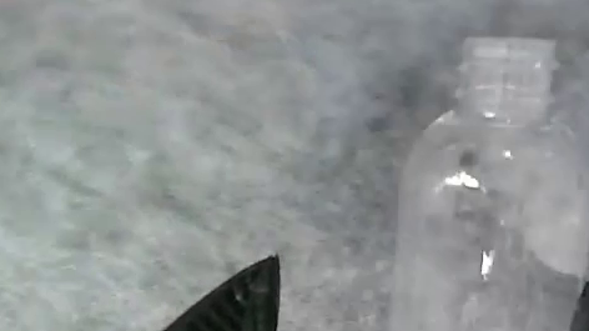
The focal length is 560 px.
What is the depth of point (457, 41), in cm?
13.8
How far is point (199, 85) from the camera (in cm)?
14.0
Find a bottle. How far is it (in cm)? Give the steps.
Pixel: (494, 230)
Edge pixels: (395, 258), (583, 274)
Size in pixels = √((583 - 395)² + (274 - 258)²) = 189 px
Physical size ≈ 5.0 cm
Depth = focal length × physical size / size in pixels = 560 × 5.0 / 189 = 14.8 cm
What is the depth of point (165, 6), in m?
0.135
